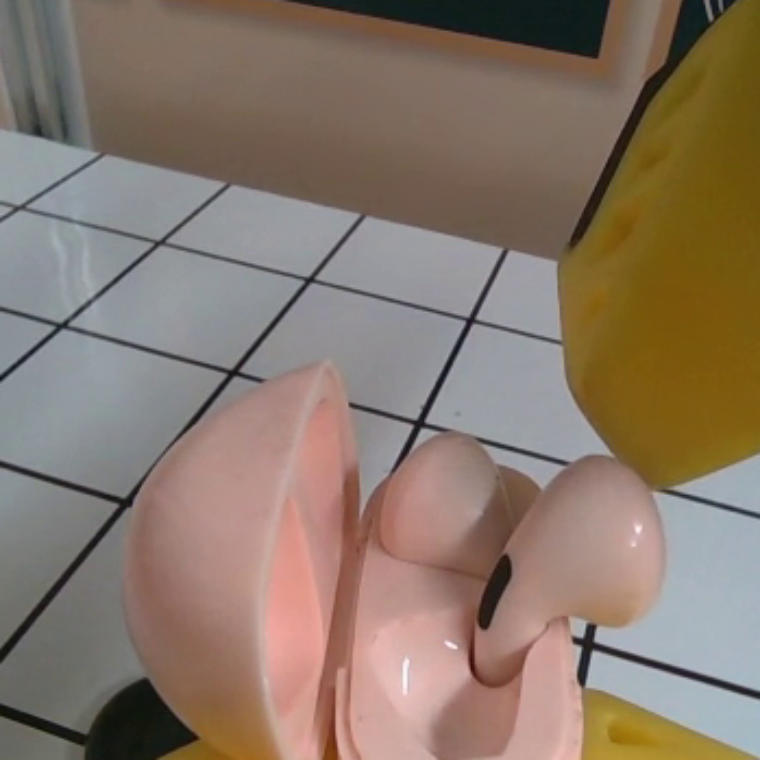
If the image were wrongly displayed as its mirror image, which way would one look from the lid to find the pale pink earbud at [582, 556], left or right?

left

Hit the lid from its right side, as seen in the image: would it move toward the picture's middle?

no

